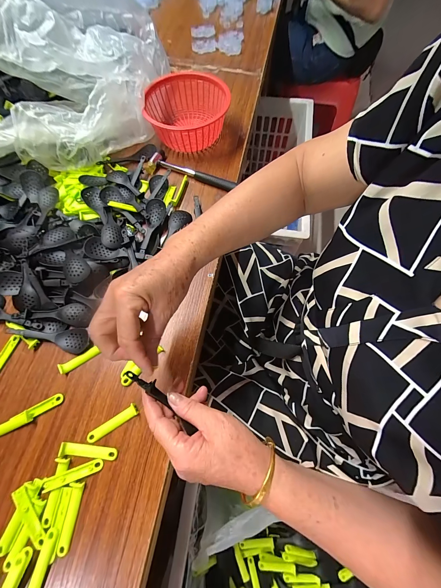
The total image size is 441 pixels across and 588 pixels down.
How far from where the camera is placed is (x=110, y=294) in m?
0.260

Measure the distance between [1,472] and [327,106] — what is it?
4.767ft

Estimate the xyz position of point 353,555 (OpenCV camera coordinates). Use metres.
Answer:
(0.120, 0.236, 0.225)

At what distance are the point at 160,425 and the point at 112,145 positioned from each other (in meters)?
0.541

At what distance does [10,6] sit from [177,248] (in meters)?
0.499

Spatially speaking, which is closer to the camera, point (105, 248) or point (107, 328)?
point (107, 328)

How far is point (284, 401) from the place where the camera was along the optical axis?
0.425 m

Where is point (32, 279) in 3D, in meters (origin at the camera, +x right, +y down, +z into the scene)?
(-0.305, -0.024, 0.405)

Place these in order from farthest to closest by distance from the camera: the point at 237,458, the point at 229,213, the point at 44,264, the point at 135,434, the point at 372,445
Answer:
1. the point at 44,264
2. the point at 135,434
3. the point at 229,213
4. the point at 237,458
5. the point at 372,445

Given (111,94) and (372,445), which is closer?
(372,445)

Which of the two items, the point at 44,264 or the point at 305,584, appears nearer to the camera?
the point at 44,264

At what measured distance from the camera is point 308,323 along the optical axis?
1.158ft

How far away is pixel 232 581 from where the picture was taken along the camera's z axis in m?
0.548

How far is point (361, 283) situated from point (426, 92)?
15.1 cm

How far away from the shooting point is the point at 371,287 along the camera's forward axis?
22.3cm

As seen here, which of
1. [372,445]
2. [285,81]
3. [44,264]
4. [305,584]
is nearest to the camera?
[372,445]

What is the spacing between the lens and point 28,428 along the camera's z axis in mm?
358

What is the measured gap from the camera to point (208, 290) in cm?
43.8

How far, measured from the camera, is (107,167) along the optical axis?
54.4 centimetres

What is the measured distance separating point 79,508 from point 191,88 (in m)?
0.786

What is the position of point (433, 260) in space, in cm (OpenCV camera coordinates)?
(15.7, -2.5, 18.3)

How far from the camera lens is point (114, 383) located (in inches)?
14.98

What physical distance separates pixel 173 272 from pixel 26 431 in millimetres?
328
